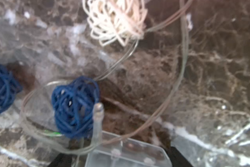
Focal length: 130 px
With respect to the gripper tips, the lateral displacement of the cream ball at (x=114, y=9) is 2 mm to the left.
The distance from the camera to the cream ball at (x=114, y=9) is 77 mm.
From the hand camera's perspective, the cream ball at (x=114, y=9) is offset from the gripper centerline by 87 mm up.
